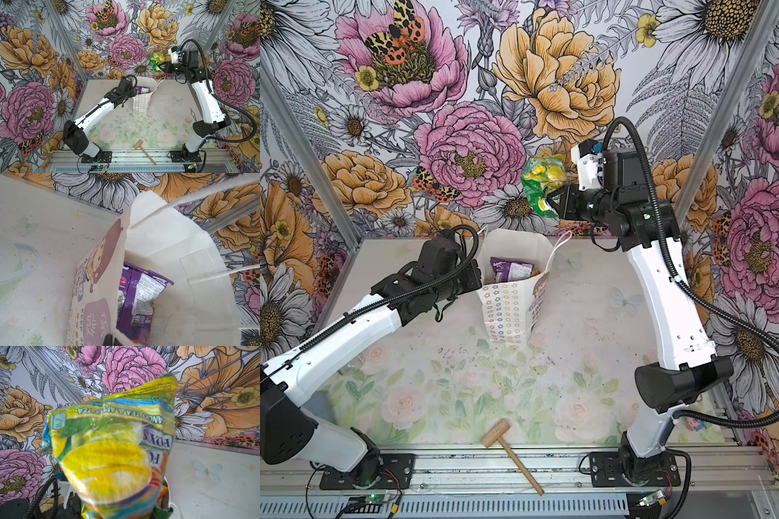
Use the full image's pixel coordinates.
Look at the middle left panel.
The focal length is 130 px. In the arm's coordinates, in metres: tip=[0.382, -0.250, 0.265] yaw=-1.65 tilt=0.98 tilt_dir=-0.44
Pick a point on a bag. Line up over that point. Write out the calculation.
Bag: pixel (192, 297)
Spot straight below the gripper: (93, 340)
Gap right in the image ~ 0.171 m
Gap up in the image ~ 0.055 m
Image right, in the arm's axes = (cos(yaw), sin(yaw)) = (cos(-1.65), sin(-1.65)) = (-0.079, -0.997)
Image up, in the arm's axes = (-sin(yaw), cos(yaw)) = (0.997, -0.079)
Move = gap right * image right + gap up * image up = 0.171 * (-0.079, -0.997) + 0.055 * (0.997, -0.079) = (0.041, -0.175) m
New position = tip + move = (0.382, -0.250) + (0.041, -0.175) = (0.423, -0.425) m
Distance to move = sqrt(0.041**2 + (-0.175)**2) = 0.180 m
Lined up before moving (within 0.02 m)? 0.180 >= 0.02, so no
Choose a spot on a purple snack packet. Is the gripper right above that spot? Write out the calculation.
Purple snack packet: pixel (140, 297)
Spot straight below the gripper: (93, 340)
Gap right in the image ~ 0.082 m
Gap up in the image ~ 0.052 m
Image right, in the arm's axes = (cos(yaw), sin(yaw)) = (cos(-1.65), sin(-1.65)) = (-0.079, -0.997)
Image up, in the arm's axes = (-sin(yaw), cos(yaw)) = (0.997, -0.079)
Move = gap right * image right + gap up * image up = 0.082 * (-0.079, -0.997) + 0.052 * (0.997, -0.079) = (0.045, -0.086) m
New position = tip + move = (0.382, -0.250) + (0.045, -0.086) = (0.427, -0.336) m
Distance to move = sqrt(0.045**2 + (-0.086)**2) = 0.097 m
Lined up (within 0.02 m)? 0.097 >= 0.02, so no
